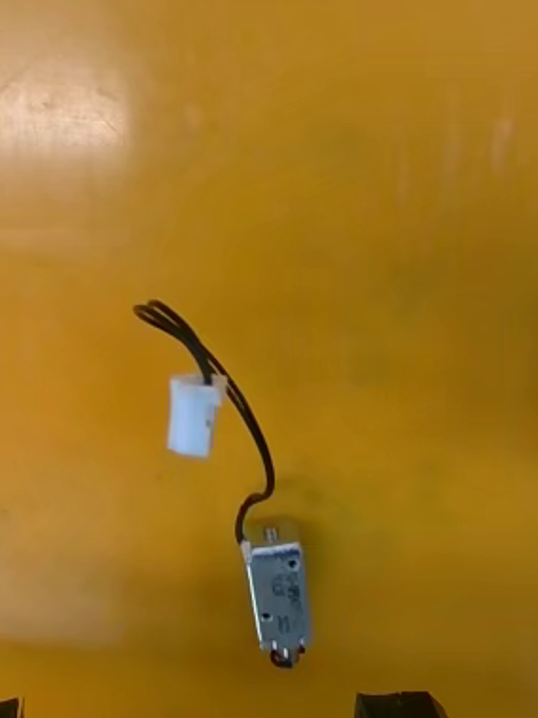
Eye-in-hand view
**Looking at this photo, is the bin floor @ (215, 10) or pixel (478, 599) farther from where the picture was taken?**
Measured from the camera, the farther of the bin floor @ (215, 10) and pixel (478, 599) is pixel (478, 599).

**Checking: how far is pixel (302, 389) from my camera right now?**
From where the picture was taken, pixel (302, 389) is about 13.5 cm away.

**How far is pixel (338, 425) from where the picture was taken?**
The camera is separated from pixel (338, 425) by 13.7 cm.

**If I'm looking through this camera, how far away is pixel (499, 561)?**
The camera depth at pixel (499, 561) is 14.5 cm.

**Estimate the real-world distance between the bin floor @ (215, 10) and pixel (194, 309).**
The vector from the bin floor @ (215, 10) to pixel (194, 309) has a length of 4.8 cm.

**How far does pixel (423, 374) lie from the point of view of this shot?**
In this image, the depth of pixel (423, 374) is roughly 13.5 cm.

